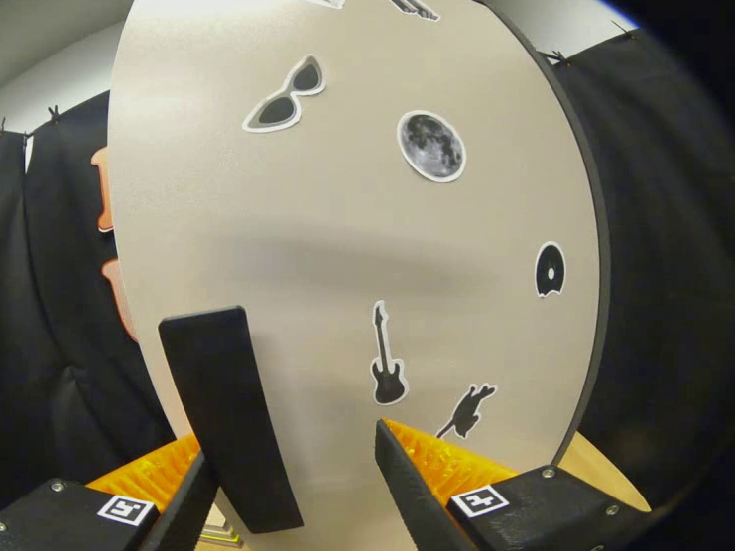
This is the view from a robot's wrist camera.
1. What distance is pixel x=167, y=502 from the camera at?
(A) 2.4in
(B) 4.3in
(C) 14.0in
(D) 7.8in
(A)
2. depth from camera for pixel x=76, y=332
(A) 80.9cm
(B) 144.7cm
(A)
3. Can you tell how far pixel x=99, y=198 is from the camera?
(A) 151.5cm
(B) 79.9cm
(B)
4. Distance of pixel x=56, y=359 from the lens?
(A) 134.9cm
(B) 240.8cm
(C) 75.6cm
(C)
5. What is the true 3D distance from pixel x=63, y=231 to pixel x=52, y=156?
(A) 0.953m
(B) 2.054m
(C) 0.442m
(C)
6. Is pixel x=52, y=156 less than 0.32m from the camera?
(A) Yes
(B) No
(B)
